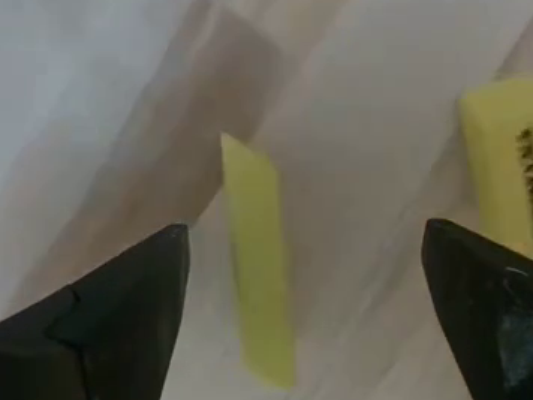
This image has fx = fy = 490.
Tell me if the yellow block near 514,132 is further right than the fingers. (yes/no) yes
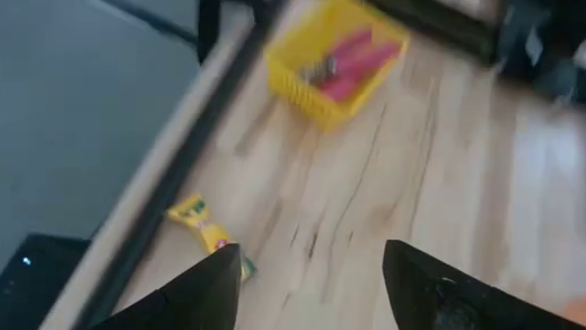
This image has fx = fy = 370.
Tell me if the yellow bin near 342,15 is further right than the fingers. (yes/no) yes
